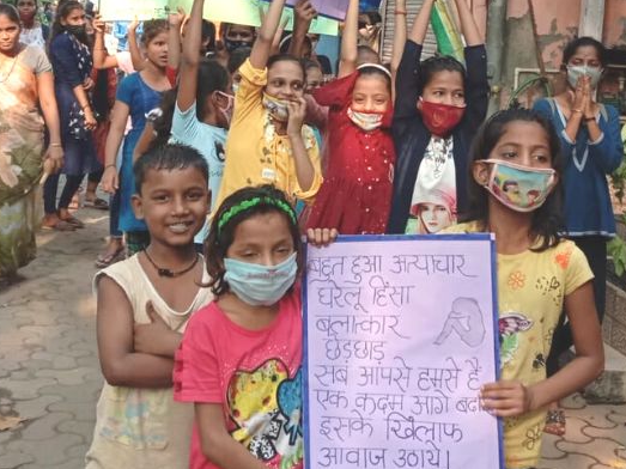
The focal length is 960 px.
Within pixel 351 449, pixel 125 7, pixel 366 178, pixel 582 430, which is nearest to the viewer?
pixel 351 449

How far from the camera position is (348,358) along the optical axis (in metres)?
2.28

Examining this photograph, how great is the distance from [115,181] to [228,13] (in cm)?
171

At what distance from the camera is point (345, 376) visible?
2.28m

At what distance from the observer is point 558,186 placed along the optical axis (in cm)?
251

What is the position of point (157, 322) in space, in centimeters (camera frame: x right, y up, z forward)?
(-37, -21, 237)

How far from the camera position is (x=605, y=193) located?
4.51 metres

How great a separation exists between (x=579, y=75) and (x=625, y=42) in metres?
3.89

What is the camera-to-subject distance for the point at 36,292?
691 cm

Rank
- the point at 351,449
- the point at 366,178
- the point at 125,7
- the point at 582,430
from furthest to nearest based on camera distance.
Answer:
1. the point at 125,7
2. the point at 582,430
3. the point at 366,178
4. the point at 351,449

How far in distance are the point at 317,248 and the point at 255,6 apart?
4.80 metres

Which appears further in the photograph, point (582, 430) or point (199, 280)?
point (582, 430)

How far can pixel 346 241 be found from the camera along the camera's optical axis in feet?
7.58

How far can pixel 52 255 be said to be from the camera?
7986 millimetres

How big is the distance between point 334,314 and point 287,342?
0.13m

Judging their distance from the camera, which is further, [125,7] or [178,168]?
[125,7]

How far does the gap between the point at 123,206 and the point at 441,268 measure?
3691 millimetres

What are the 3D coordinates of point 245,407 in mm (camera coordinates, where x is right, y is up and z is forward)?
(-144, -377, 2154)

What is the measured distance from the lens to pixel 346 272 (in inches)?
91.0

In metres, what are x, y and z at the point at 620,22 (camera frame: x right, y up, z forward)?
(2.64, 1.83, 7.97)

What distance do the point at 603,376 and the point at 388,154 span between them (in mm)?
2147

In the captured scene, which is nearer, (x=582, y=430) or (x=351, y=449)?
(x=351, y=449)

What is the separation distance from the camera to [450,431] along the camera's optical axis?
7.49 ft
